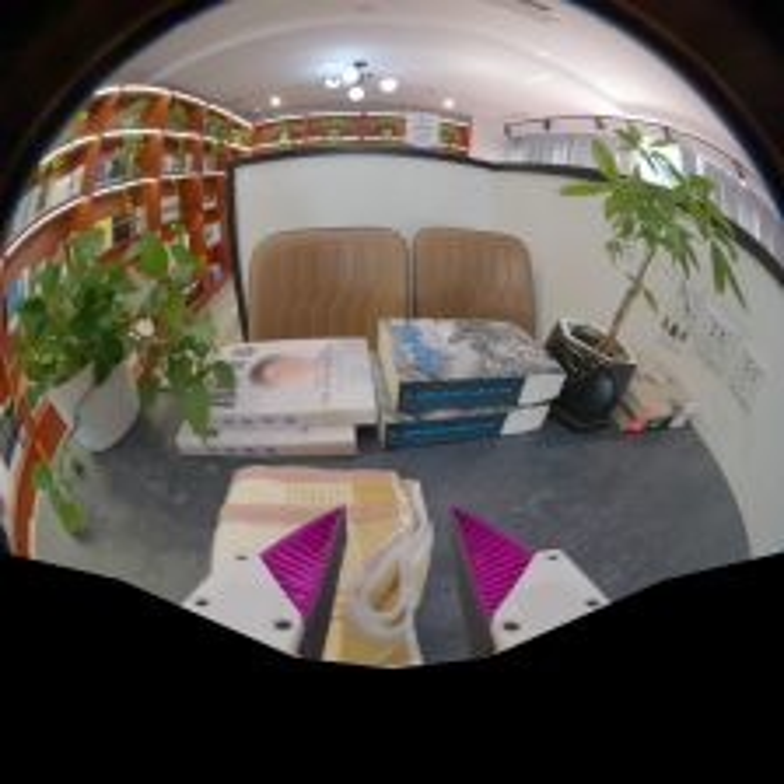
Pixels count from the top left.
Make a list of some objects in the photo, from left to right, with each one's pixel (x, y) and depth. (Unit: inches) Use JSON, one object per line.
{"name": "white book", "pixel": [222, 439], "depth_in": 11.6}
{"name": "white book", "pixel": [281, 383], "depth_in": 13.2}
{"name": "brown leather chair", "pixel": [344, 281], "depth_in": 29.1}
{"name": "thick black book", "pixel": [397, 428], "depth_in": 12.4}
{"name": "thick black book", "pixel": [425, 362], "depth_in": 12.5}
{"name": "green potted plant", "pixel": [449, 134], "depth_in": 125.5}
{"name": "brown leather chair", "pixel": [456, 271], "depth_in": 33.3}
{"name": "black plant pot", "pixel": [596, 383], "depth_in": 12.4}

